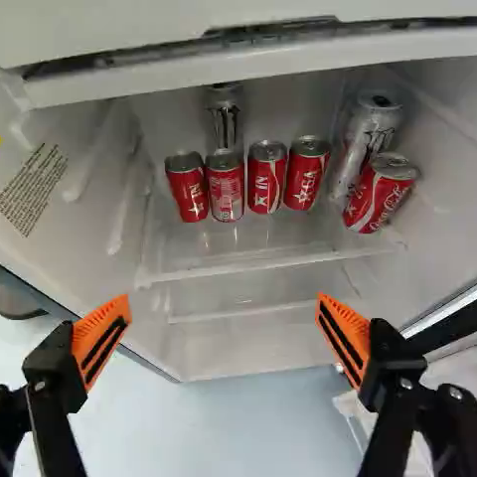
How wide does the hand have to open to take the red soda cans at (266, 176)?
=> 5.6 centimeters
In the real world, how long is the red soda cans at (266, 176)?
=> 11.0 centimeters
